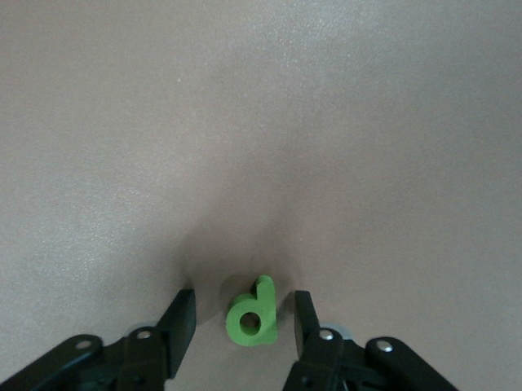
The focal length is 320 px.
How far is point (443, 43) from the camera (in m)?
0.147
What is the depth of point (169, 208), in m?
0.149
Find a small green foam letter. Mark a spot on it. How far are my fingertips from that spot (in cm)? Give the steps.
Where the fingertips would meet: pixel (243, 318), depth: about 16.4 cm
Small green foam letter: pixel (250, 317), depth: about 15.7 cm
Forward = object depth - fingertip depth = 15.7 - 16.4 = -0.7 cm
Right of the fingertips: about 0.4 cm
Down from the fingertips: about -0.3 cm
Total distance = sqrt(forward^2 + right^2 + down^2) = sqrt((-0.7)^2 + 0.4^2 + (-0.3)^2) = 0.9 cm
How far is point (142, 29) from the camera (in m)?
0.138
